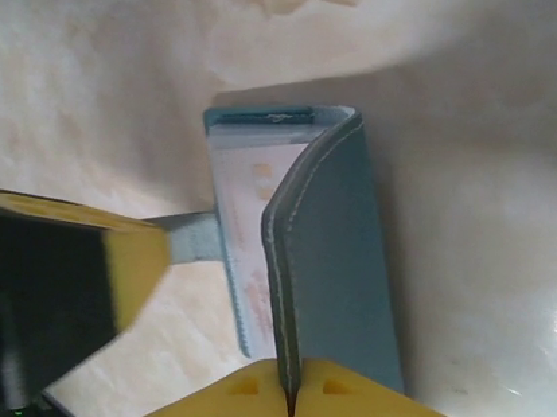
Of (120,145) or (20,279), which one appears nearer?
(20,279)

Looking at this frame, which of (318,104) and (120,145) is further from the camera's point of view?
(120,145)

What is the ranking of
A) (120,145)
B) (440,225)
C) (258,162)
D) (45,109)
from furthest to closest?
(45,109)
(120,145)
(258,162)
(440,225)

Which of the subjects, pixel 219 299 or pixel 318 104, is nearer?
pixel 318 104

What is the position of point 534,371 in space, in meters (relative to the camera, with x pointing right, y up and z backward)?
(0.070, -0.044, -0.143)

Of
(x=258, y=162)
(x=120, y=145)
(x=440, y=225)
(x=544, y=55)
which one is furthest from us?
(x=120, y=145)

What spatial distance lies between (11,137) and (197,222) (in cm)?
20.3

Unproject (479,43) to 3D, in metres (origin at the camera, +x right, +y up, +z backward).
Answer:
(0.051, 0.042, -0.132)

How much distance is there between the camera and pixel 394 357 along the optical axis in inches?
6.49

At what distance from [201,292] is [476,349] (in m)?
0.127

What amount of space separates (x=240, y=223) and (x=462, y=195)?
7.9 centimetres

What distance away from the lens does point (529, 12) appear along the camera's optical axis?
12.2cm

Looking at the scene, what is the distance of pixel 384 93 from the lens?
154 millimetres

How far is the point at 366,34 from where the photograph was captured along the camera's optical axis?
15.3 centimetres

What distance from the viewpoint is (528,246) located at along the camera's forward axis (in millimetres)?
136

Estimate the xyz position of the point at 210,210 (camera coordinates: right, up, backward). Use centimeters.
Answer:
(-2.7, -0.1, -21.6)

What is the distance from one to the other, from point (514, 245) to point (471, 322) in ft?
0.091

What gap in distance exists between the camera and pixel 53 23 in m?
0.275

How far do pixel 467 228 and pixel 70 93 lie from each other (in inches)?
8.67

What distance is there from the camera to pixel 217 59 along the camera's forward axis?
19.8cm

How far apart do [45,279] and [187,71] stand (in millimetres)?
98

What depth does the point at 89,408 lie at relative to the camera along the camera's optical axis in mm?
364

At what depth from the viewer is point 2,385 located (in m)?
0.159
